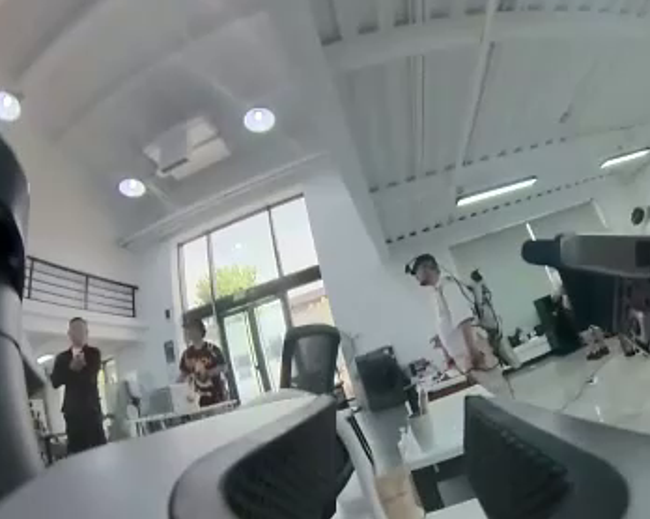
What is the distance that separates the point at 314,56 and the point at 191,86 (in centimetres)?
422.7

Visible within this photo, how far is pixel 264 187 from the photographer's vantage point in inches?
238.00

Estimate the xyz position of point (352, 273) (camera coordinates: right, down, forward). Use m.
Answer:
(0.465, 0.246, 4.942)

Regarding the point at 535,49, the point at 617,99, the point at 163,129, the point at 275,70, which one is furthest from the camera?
the point at 163,129

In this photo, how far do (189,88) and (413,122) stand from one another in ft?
13.84

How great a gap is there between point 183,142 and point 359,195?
13.242ft

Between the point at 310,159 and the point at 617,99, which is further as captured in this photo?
the point at 310,159

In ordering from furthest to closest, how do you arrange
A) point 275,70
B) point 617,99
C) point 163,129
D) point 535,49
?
1. point 163,129
2. point 275,70
3. point 617,99
4. point 535,49

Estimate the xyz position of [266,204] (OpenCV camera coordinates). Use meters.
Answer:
(-1.249, -1.147, 6.026)

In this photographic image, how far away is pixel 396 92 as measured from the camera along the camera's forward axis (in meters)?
2.30

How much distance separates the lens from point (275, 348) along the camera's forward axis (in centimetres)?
507.1

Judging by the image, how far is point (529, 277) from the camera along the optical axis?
4335mm

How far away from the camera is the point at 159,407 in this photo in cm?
270.6

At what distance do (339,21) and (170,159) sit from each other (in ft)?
15.46

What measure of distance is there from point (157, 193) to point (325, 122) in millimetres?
5571

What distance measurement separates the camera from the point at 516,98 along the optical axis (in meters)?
2.33

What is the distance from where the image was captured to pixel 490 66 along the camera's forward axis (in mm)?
1991

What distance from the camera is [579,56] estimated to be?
1.71 meters

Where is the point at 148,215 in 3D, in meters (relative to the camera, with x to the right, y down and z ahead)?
(-4.134, -0.994, 6.397)

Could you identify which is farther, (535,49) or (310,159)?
(310,159)

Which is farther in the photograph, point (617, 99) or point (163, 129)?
point (163, 129)

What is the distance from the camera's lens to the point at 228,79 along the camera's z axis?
453.5 cm

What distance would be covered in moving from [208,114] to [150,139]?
137.7cm
